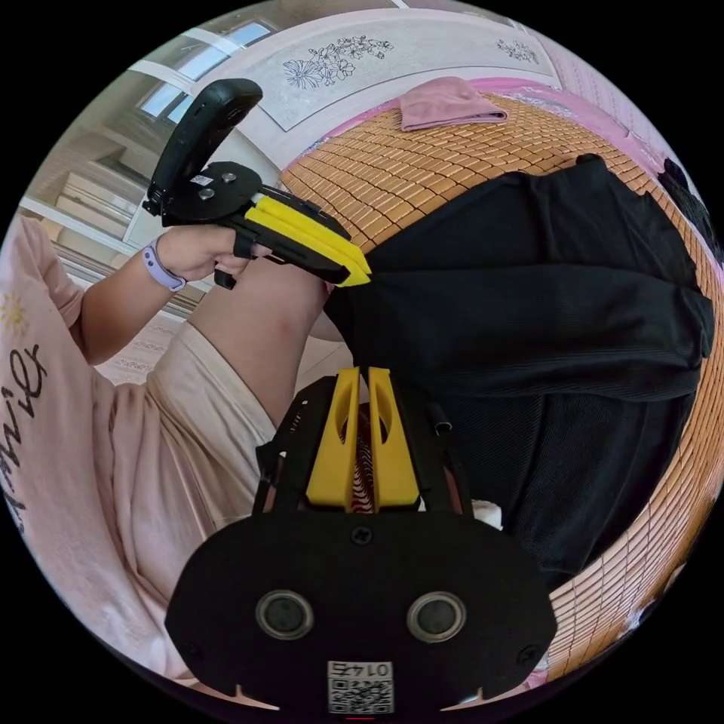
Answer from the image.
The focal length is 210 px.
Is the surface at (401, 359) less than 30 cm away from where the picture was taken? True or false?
true
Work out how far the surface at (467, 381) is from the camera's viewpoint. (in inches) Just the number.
5.7
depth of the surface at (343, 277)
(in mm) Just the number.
150
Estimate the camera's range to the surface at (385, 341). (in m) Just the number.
0.201
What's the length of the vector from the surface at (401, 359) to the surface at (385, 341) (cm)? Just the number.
2.7
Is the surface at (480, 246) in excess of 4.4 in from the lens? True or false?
true
